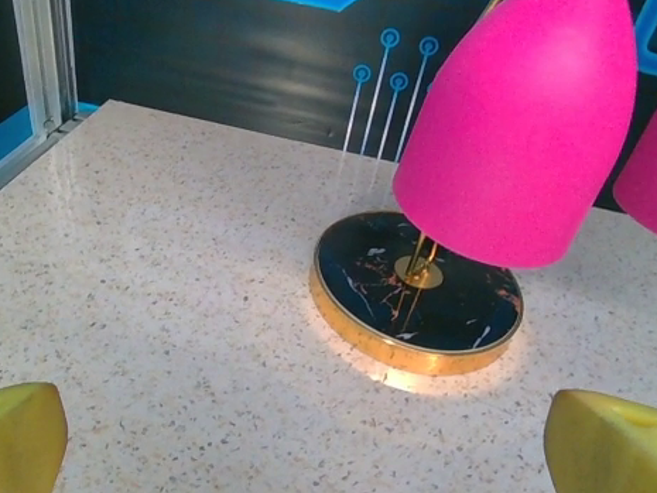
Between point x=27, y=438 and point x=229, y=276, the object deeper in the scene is point x=229, y=276.
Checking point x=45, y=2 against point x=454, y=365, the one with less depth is point x=454, y=365.
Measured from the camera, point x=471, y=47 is 207 mm away.
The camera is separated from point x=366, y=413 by 333 mm.
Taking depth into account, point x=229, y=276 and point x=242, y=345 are 65 mm apart.
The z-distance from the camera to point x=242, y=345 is 354 mm.
